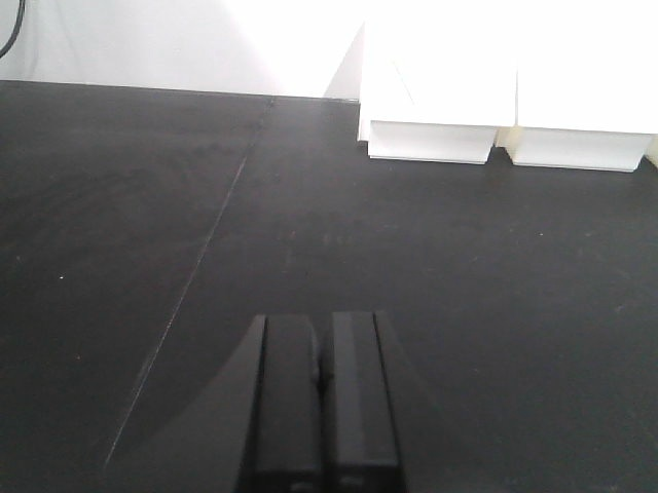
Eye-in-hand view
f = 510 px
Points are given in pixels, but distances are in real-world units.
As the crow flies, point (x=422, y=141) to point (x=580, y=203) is 7in.
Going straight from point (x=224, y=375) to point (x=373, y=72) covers 20in.
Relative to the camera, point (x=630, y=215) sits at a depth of 19in.
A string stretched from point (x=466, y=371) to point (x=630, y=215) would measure 11in.
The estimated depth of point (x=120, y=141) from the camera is 23in.
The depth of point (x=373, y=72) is 21in.
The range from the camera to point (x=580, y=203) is 19in.
